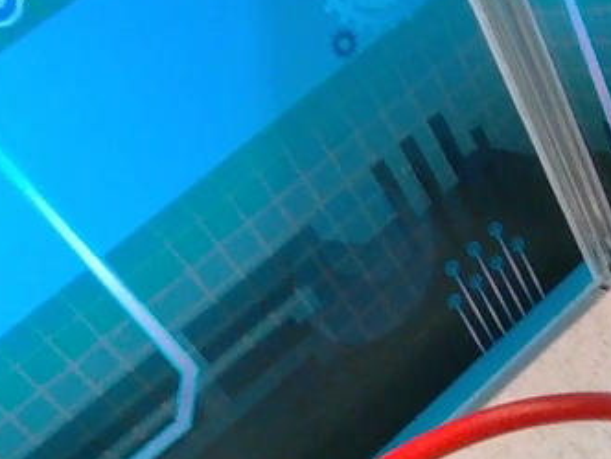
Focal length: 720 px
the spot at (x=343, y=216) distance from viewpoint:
78 cm
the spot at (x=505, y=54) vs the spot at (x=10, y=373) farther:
the spot at (x=505, y=54)
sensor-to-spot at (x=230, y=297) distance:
75 cm
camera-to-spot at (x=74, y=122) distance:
65 cm
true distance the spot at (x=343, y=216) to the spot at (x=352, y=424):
26 cm
